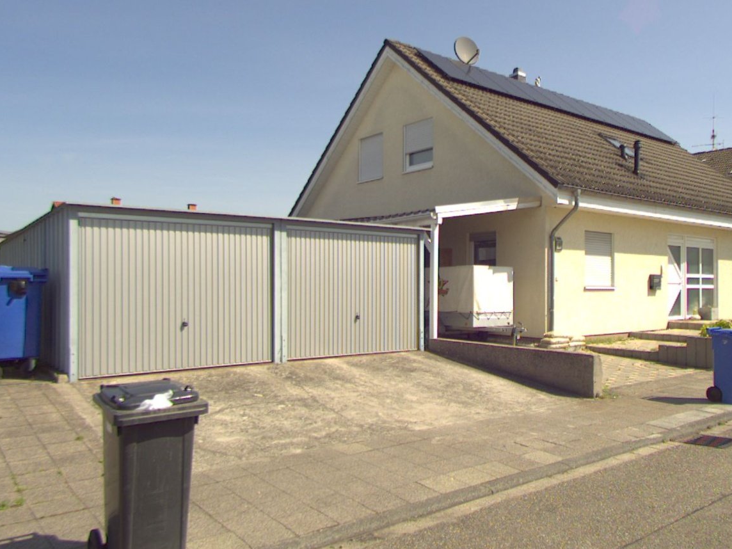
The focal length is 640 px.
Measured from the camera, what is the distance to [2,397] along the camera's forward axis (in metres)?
6.87

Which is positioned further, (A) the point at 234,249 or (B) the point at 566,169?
(B) the point at 566,169

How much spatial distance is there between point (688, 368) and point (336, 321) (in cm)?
623

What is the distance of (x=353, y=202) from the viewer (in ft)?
61.2

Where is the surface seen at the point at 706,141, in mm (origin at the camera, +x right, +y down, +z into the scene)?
(23225, -8701, 42145)

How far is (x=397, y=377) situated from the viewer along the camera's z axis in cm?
876

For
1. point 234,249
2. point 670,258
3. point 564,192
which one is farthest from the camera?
point 670,258

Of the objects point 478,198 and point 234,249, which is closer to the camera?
point 234,249

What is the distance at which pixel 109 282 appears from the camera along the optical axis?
26.2 feet

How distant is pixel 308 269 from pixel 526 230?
5766 millimetres

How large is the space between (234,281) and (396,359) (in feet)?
9.11

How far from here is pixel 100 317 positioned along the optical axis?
26.0ft

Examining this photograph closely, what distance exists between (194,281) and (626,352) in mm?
8476

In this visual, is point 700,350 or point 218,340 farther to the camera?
point 700,350

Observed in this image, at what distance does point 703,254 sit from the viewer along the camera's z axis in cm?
1709

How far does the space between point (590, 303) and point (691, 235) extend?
5058 millimetres

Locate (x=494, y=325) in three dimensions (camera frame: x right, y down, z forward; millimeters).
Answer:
(2535, 964, 12421)

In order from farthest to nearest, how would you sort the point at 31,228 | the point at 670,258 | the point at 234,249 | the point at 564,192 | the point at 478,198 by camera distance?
the point at 670,258 > the point at 478,198 > the point at 564,192 > the point at 31,228 > the point at 234,249

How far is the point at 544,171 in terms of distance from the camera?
12.5m

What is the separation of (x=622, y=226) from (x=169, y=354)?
10743 mm

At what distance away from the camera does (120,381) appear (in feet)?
25.4

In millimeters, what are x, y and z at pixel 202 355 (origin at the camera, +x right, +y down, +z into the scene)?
(-2185, 1048, 8652)

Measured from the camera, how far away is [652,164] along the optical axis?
1703 cm
